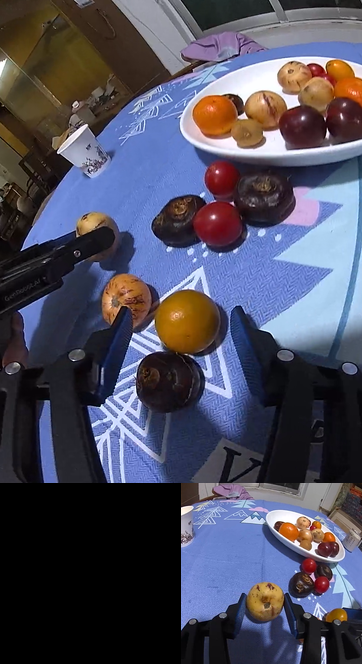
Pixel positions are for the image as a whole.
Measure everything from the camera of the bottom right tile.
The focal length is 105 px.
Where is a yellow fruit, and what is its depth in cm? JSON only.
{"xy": [265, 601], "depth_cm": 10.2}
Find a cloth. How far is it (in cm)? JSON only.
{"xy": [215, 568], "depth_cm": 17.0}
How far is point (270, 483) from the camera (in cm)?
103.6
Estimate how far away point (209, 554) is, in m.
0.188
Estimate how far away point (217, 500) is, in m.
0.413
